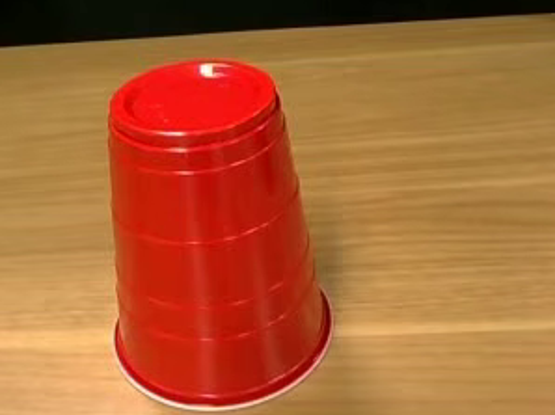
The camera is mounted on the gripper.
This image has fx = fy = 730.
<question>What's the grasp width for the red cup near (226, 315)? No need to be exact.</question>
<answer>7 centimetres</answer>
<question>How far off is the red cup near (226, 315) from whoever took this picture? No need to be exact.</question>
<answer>27 centimetres</answer>
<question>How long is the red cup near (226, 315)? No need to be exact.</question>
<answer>13 centimetres</answer>
